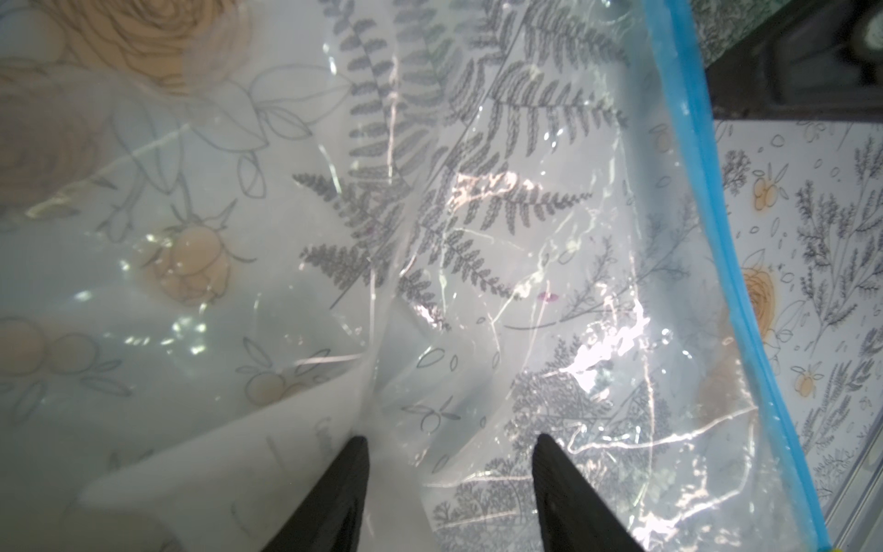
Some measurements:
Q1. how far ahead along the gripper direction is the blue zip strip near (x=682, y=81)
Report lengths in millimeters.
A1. The blue zip strip near (x=682, y=81) is 75 millimeters ahead.

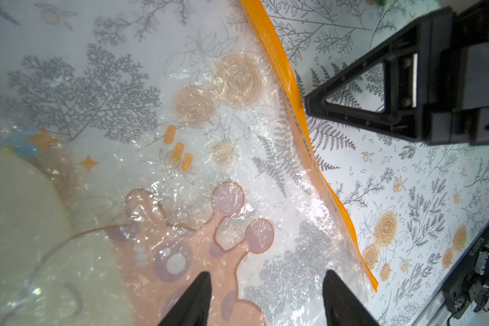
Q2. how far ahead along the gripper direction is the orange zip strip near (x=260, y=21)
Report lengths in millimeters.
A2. The orange zip strip near (x=260, y=21) is 132 millimeters ahead.

